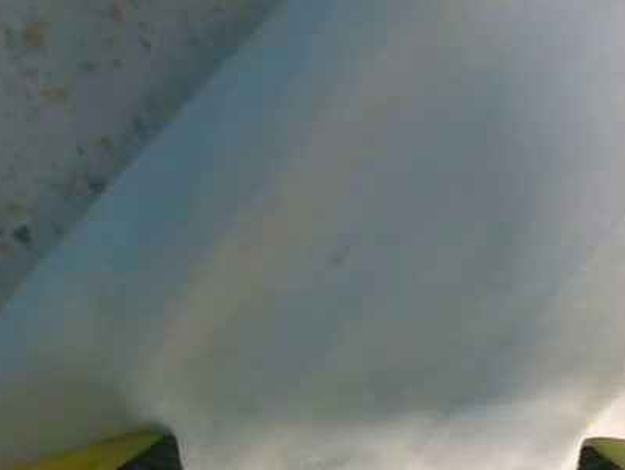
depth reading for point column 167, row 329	8.8 cm
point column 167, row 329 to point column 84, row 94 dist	3.3 cm
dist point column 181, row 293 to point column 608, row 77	7.3 cm
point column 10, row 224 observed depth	8.1 cm
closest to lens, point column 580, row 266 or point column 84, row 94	point column 84, row 94
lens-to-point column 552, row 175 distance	9.5 cm
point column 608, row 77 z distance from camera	9.2 cm
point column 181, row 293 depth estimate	8.7 cm
